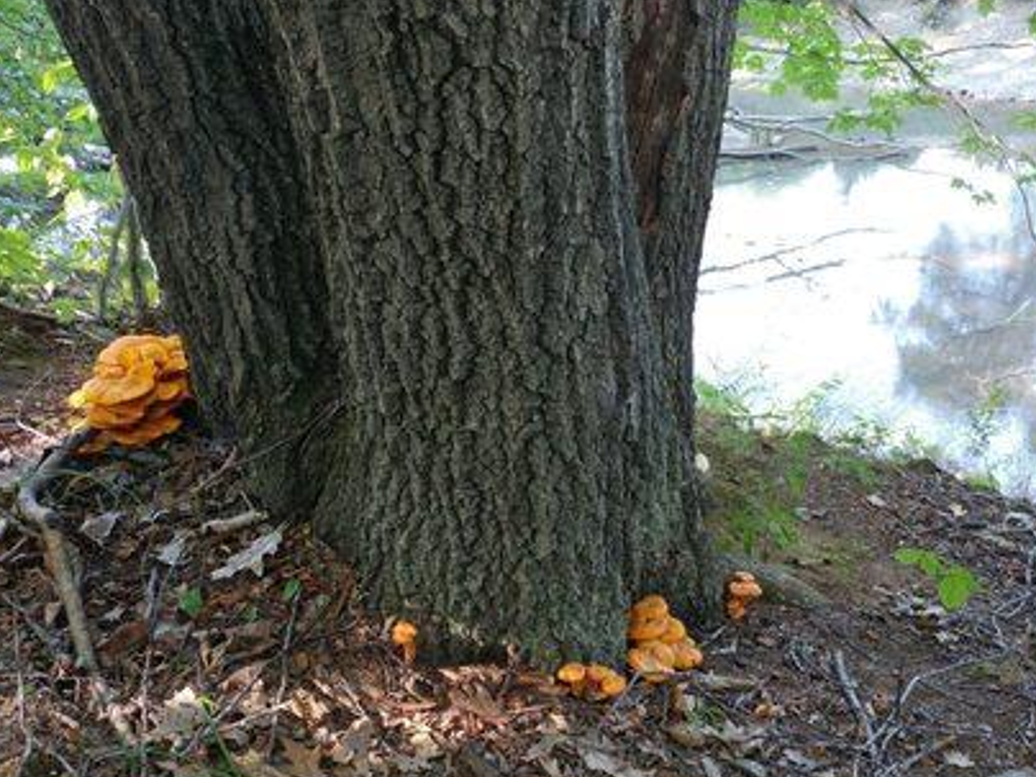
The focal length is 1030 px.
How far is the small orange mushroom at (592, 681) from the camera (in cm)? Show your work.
Edge pixels: (556, 672), (626, 689)
Physical span: about 19.8 cm
Apparent span = sqrt((626 - 556)^2 + (689 - 672)^2) = 72 px
Distance = focal length * physical span / apparent span = 1030 * 19.8 / 72 = 283.2 cm
